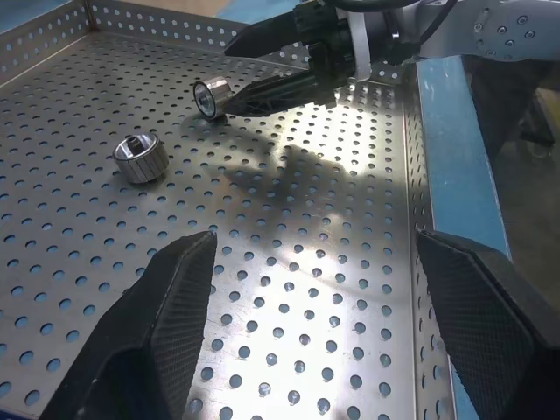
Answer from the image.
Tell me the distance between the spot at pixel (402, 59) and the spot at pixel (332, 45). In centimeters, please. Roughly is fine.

Just about 6 centimetres.

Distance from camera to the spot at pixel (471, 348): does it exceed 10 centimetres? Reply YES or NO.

NO.

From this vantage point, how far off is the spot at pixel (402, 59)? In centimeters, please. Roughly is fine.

Somewhere near 26 centimetres.

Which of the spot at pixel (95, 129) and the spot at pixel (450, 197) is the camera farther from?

The spot at pixel (95, 129) is the more distant one.

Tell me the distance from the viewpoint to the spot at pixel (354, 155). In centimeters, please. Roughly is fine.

The camera is 29 centimetres from the spot at pixel (354, 155).

